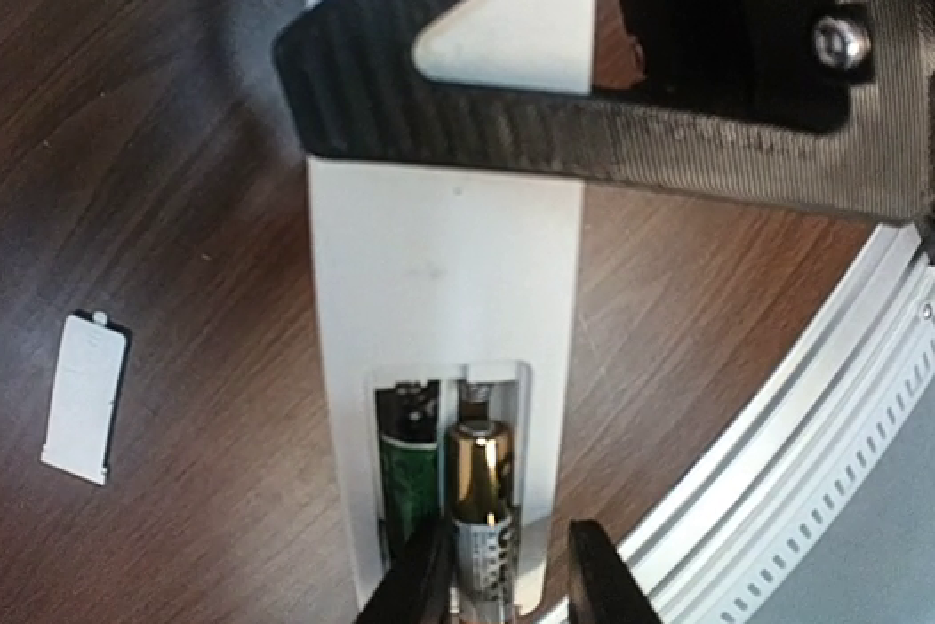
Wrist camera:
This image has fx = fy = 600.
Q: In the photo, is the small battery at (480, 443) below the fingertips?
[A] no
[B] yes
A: A
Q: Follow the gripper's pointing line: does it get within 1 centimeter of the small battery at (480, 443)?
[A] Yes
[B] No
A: B
